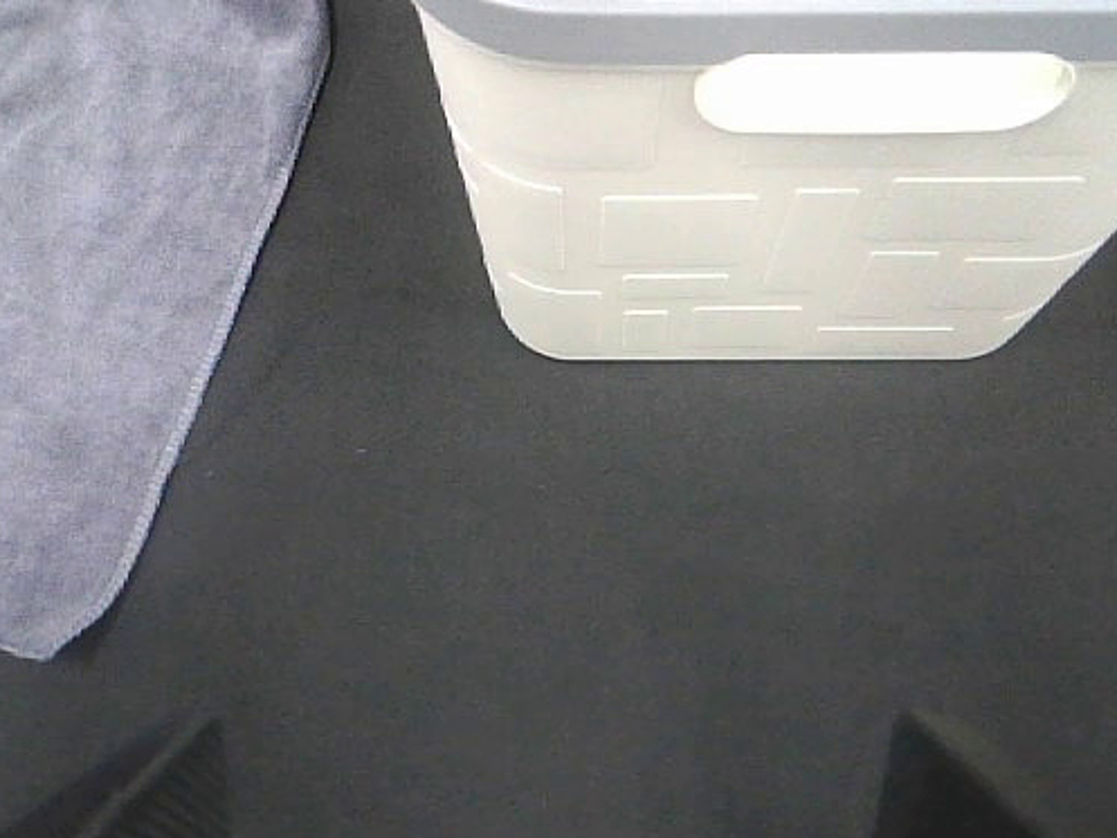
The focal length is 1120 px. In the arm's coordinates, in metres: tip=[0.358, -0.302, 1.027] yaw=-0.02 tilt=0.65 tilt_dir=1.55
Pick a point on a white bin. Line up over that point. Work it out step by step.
White bin: pixel (709, 178)
Spot straight below the gripper: (527, 818)
Offset right in the picture ≈ 0.050 m
Offset up in the picture ≈ 0.173 m
Picture right, in the arm's axes = (cos(yaw), sin(yaw)) = (cos(-0.02), sin(-0.02)) = (1.000, -0.020)
Picture up, in the arm's axes = (-sin(yaw), cos(yaw)) = (0.020, 1.000)
Move = offset right × picture right + offset up × picture up = 0.050 × (1.000, -0.020) + 0.173 × (0.020, 1.000) = (0.053, 0.172) m
Target = tip + move = (0.358, -0.302) + (0.053, 0.172) = (0.411, -0.130) m
Distance to move = √(0.053² + 0.172²) = 0.180 m
Lined up to begin with (within 0.02 m)? 0.180 ≥ 0.02, so no
